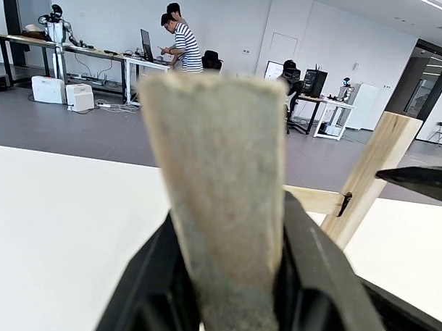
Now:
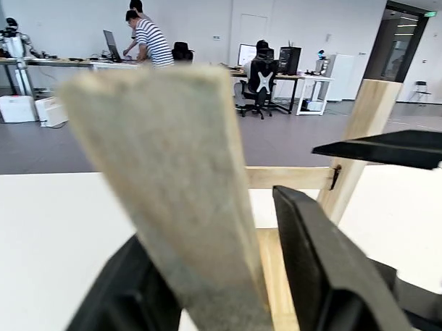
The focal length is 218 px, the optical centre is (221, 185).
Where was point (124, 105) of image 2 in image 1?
moved
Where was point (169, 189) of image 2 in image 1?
moved
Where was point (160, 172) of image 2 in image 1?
moved
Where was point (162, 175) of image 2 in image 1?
moved
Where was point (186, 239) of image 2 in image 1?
moved
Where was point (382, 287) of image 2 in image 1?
on the gripper
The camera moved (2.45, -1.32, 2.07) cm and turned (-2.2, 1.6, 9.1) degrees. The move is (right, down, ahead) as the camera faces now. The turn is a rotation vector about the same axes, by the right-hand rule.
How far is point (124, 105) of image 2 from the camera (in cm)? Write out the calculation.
In image 1: it moved, so can't triangulate
Depth by eye ~ 4.4 cm
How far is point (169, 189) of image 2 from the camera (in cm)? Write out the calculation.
In image 1: it moved, so can't triangulate
Depth by eye ~ 5.2 cm
